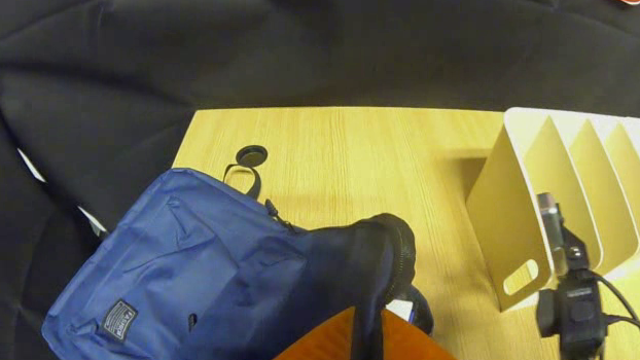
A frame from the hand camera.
Question: What distance separates pixel [508, 275] from the camera?
Answer: 0.366m

Question: Work out how far the blue schoolbag at [166, 303] is from the wooden table at [341, 160].
Answer: 0.377m

Question: Camera distance of the blue schoolbag at [166, 303]?
Answer: 0.292m

Question: What's the distance between pixel [508, 275] and the white bookshelf at [577, 190]?
Answer: 0.156m

Question: How far away from the viewer does the wooden table at [341, 160] sit?
Answer: 0.558m

Question: If I'm looking through this camera, how far away is pixel [191, 193]?
Answer: 0.370m

